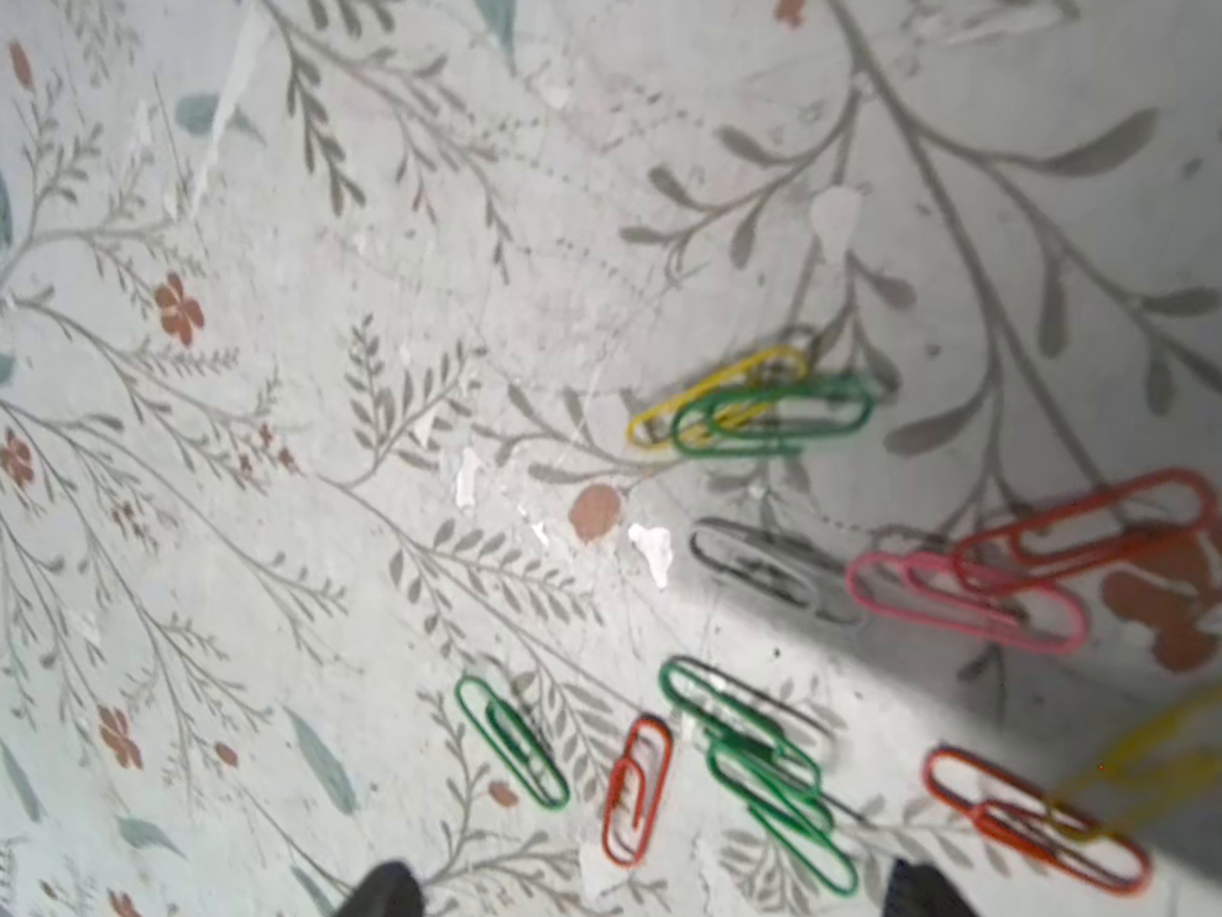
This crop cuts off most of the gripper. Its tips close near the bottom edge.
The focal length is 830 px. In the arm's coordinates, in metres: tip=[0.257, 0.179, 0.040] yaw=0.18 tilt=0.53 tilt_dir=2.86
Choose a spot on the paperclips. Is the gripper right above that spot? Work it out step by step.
Paperclips: at (767, 776)
Going straight down, the gripper lands at: (774, 754)
Error right in the image ≈ -0.001 m
Error up in the image ≈ -0.004 m
Image right, in the arm's axes = (cos(yaw), sin(yaw)) = (cos(0.18), sin(0.18)) = (0.984, 0.179)
Image up, in the arm's axes = (-sin(yaw), cos(yaw)) = (-0.179, 0.984)
Move = error right × image right + error up × image up = -0.001 × (0.984, 0.179) + (-0.004) × (-0.179, 0.984) = (0.000, -0.004) m
New position = tip + move = (0.257, 0.179) + (0.000, -0.004) = (0.257, 0.175) m
Length of the move = √(0.000² + (-0.004)²) = 0.004 m
Lined up (within 0.02 m)? 0.004 < 0.02, so yes
